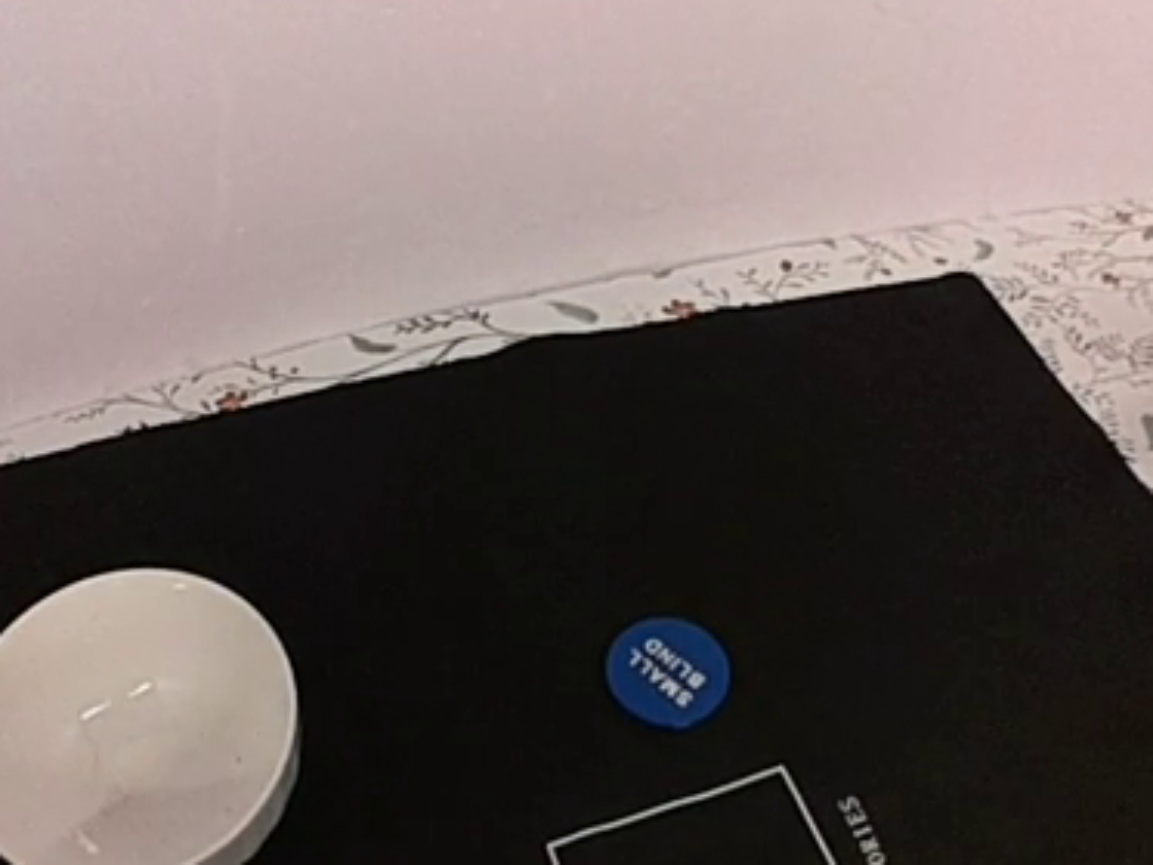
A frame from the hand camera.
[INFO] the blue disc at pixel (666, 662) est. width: 5 cm
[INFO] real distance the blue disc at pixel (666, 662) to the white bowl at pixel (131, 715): 20 cm
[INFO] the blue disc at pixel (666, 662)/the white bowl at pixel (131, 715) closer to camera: The white bowl
